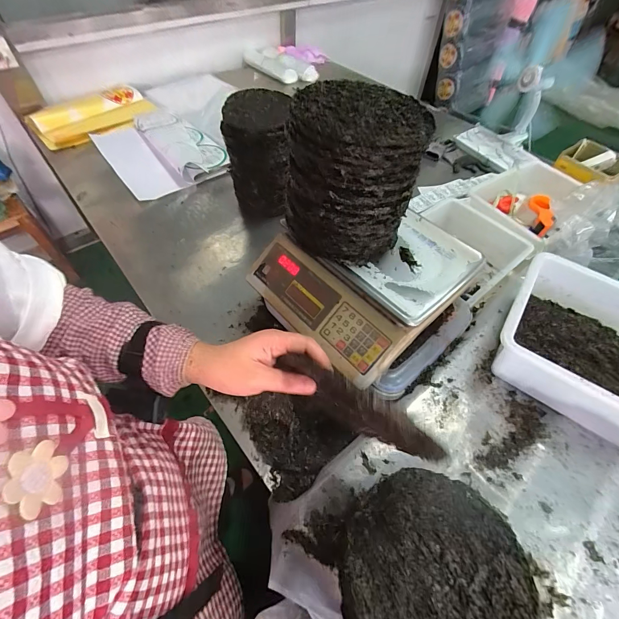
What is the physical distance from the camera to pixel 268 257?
2.133 feet

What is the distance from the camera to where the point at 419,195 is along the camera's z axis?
3.779ft

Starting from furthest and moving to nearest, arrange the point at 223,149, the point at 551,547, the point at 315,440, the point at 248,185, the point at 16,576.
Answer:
1. the point at 223,149
2. the point at 248,185
3. the point at 315,440
4. the point at 551,547
5. the point at 16,576

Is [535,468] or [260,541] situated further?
[260,541]

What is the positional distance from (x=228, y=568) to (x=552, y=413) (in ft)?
1.963

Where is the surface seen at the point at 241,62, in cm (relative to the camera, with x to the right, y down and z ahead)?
(-35.9, -130.7, 171.9)

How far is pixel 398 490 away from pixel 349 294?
0.994 feet

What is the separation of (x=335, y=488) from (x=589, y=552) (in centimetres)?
35.0

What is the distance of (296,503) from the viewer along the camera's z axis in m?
0.480

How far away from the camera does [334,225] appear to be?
1.672 ft

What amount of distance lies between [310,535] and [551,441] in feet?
1.352

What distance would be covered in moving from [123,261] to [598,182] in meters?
1.486

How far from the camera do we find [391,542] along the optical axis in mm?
380

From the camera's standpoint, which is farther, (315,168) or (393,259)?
(393,259)

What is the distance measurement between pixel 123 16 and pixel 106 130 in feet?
2.020

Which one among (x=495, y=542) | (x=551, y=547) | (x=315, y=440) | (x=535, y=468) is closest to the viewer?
(x=495, y=542)

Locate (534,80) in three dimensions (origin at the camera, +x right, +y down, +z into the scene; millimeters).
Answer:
(831, -846, 1201)

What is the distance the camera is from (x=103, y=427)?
0.843ft

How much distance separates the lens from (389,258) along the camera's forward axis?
0.584 metres

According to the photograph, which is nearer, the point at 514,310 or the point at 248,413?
the point at 514,310

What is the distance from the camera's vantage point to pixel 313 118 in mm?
436

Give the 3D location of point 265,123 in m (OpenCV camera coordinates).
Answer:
(-0.118, -0.503, 0.881)

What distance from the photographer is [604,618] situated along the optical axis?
1.334ft
